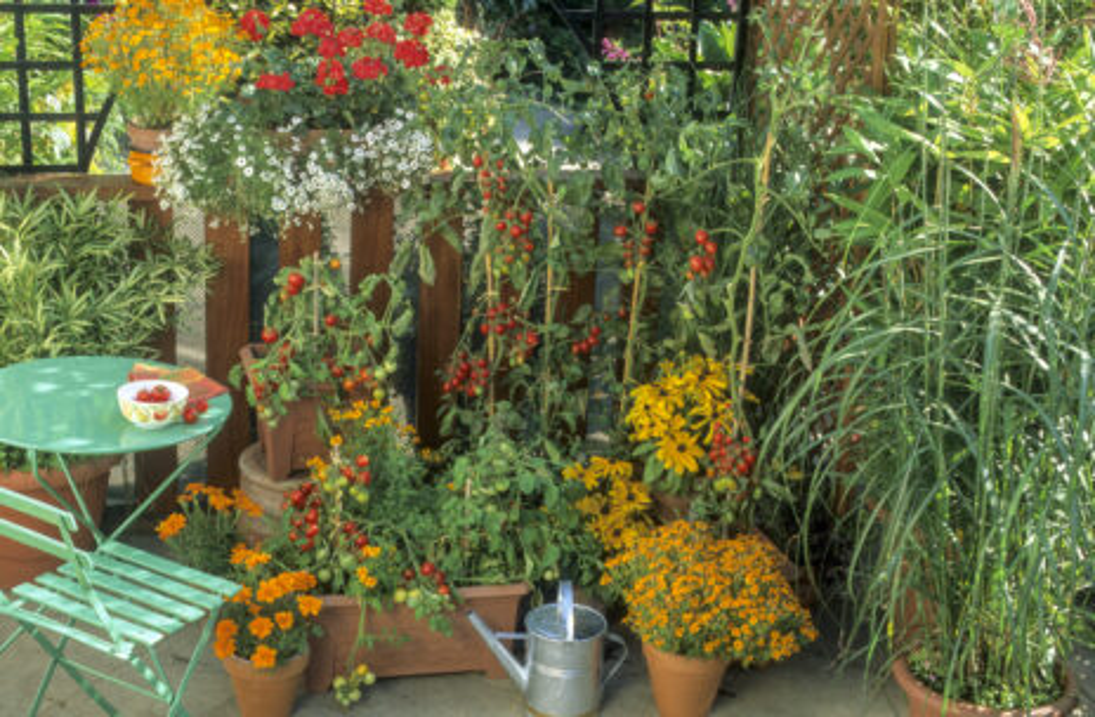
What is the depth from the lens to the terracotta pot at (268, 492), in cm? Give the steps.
Opposite edges: (258, 443), (258, 540)
Physical size across the view: about 27.8 cm
Size in pixels = 540 - 443 = 97 px
Focal length: about 1400 px
Distance from the camera = focal length * physical size / size in pixels = 1400 * 27.8 / 97 = 401.2 cm
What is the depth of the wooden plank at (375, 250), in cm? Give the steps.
Opposite edges: (378, 189), (374, 311)
Physical size across the view: about 37.7 cm
Size in pixels = sqrt((378 - 374)^2 + (311 - 189)^2) = 122 px
Distance from the camera = focal length * physical size / size in pixels = 1400 * 37.7 / 122 = 432.6 cm
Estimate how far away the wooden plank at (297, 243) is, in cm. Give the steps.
Opposite edges: (298, 215), (297, 264)
Physical size across the view: about 14.8 cm
Size in pixels = sqrt((298 - 297)^2 + (264 - 215)^2) = 49 px
Distance from the camera = focal length * physical size / size in pixels = 1400 * 14.8 / 49 = 422.9 cm
